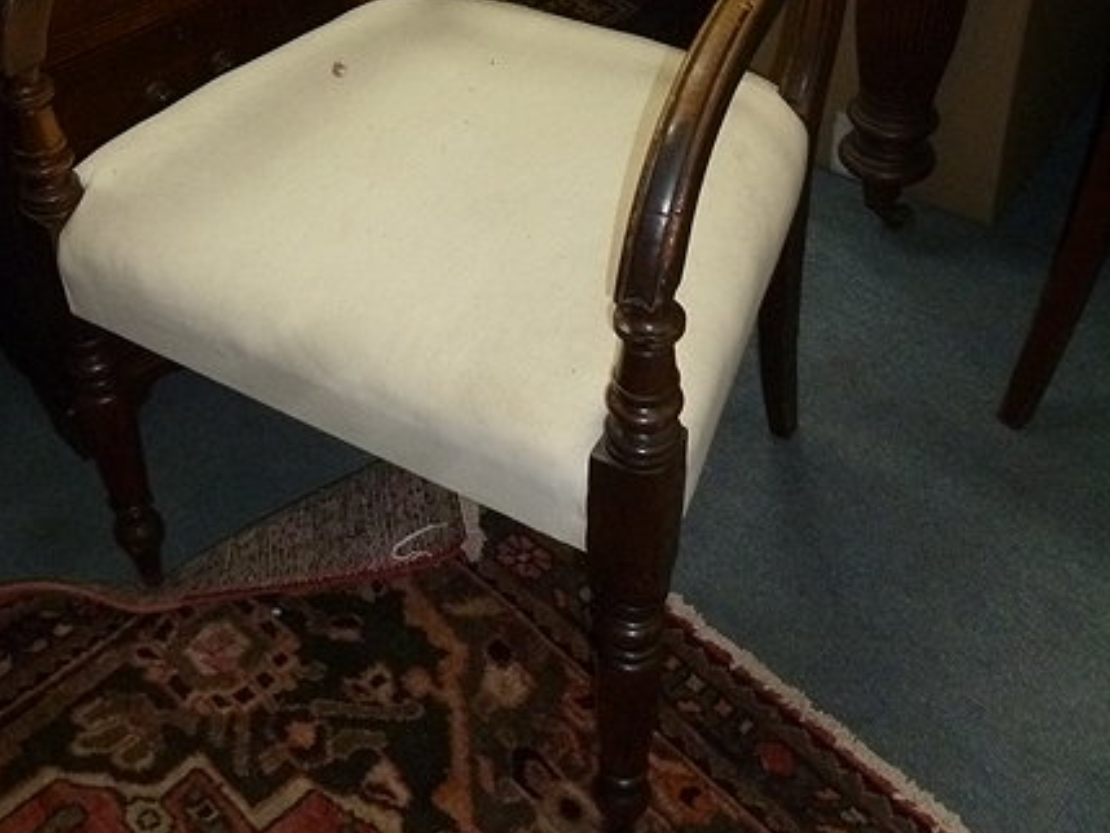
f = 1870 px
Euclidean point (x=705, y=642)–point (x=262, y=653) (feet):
1.3
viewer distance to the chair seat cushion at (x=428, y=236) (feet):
4.6
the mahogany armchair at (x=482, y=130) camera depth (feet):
4.9
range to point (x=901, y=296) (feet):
6.7
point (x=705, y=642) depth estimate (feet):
5.5
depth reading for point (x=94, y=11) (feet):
5.5
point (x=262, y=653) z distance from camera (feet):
5.5
